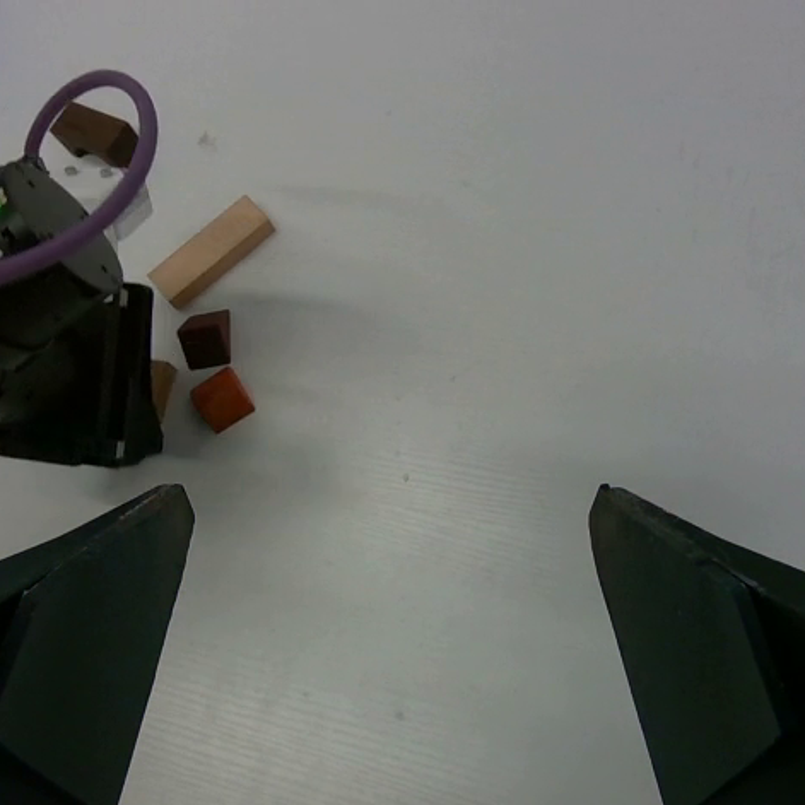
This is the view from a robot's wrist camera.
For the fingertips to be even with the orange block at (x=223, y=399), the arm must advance 19.8 centimeters.
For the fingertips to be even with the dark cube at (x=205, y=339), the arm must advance 23.7 centimeters.
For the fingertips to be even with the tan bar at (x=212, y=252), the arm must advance 29.6 centimeters.
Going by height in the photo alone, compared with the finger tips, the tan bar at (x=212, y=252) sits higher.
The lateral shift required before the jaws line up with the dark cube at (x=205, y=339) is 11.8 centimeters left.
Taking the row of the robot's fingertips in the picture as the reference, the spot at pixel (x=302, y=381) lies above it.
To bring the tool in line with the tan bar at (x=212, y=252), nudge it left.
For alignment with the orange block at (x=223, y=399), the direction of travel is left.
